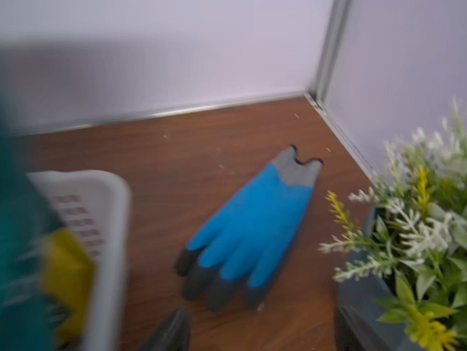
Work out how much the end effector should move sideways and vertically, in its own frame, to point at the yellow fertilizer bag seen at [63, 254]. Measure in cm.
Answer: left by 15.0 / down by 3.6
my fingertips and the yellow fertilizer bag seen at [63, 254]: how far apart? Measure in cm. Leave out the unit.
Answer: 17.2
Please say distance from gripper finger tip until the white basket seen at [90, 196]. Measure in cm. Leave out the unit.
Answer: 20.0
